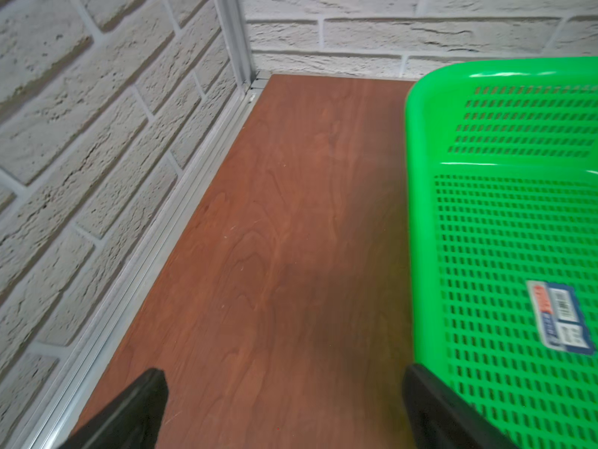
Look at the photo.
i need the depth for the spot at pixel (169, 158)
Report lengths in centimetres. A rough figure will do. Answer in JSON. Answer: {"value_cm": 34}
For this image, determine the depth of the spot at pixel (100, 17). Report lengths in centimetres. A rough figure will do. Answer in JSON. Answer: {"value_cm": 23}
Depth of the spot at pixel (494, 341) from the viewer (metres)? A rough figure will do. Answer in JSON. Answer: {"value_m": 0.21}
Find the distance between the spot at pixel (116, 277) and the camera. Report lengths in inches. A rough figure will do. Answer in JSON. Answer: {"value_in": 12}
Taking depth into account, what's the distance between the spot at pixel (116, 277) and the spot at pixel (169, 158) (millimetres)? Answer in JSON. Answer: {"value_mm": 160}
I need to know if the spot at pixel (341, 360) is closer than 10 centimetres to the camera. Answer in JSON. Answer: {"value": false}
